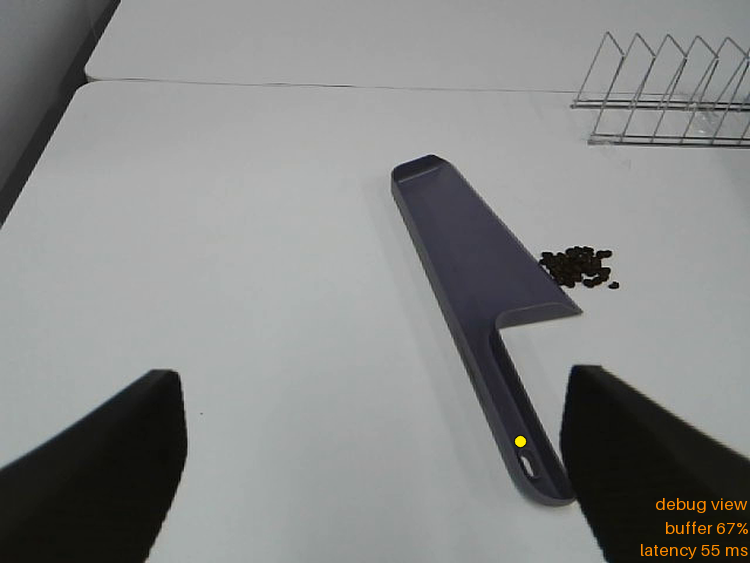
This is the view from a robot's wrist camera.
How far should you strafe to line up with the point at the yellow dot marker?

0.100m to the right

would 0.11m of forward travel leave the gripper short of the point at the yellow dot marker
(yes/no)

yes

